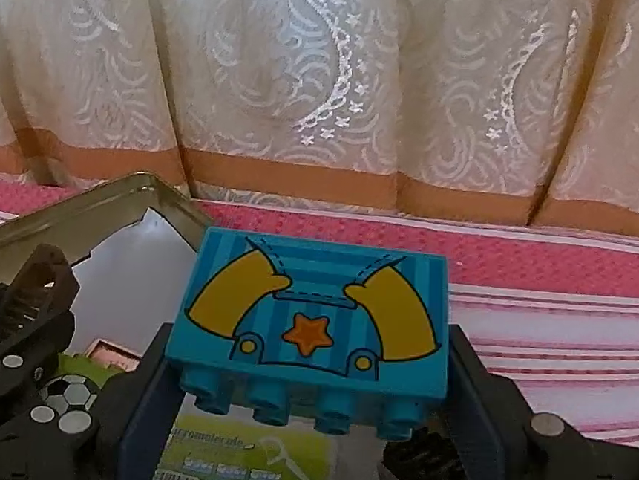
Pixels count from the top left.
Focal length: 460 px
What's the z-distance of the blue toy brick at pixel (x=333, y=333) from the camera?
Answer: 99mm
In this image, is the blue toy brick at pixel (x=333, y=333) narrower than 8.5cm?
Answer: Yes
